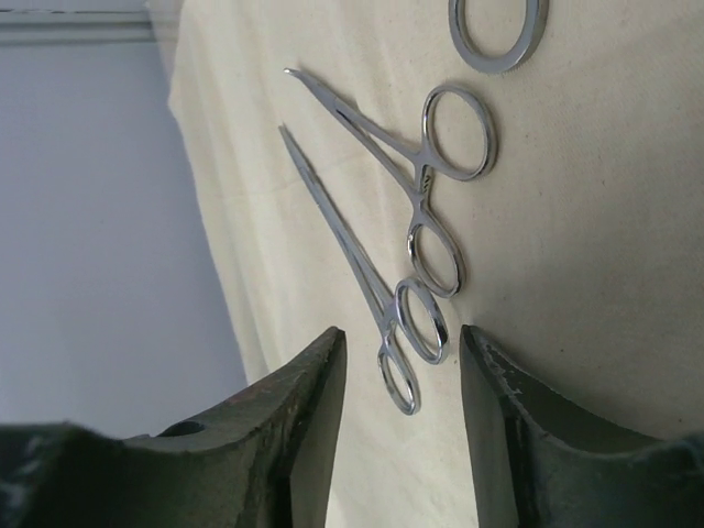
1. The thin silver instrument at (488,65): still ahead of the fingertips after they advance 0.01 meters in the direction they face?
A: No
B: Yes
B
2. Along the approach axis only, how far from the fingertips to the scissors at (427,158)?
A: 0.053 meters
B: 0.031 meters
B
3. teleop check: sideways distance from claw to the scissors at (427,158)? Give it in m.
0.007 meters to the right
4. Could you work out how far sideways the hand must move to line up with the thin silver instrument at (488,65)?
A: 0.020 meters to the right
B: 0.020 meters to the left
A
